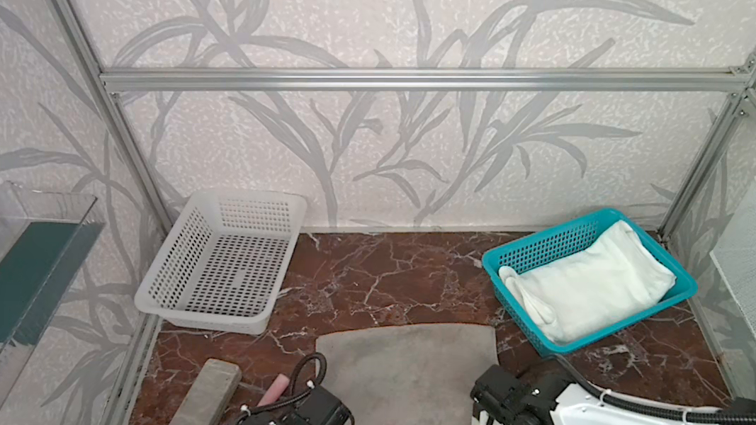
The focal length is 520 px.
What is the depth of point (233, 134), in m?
1.085
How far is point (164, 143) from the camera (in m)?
1.099
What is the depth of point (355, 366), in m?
1.002
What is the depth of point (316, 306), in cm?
111.4
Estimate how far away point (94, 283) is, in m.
0.994
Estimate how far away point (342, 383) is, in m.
0.980
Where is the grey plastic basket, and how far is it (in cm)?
(228, 253), 120.4 cm
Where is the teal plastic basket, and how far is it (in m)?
(556, 241), 1.129 m
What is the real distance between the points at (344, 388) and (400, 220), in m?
0.469
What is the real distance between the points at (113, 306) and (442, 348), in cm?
67.2
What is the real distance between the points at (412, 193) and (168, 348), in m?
0.623
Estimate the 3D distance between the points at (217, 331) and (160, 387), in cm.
15.0
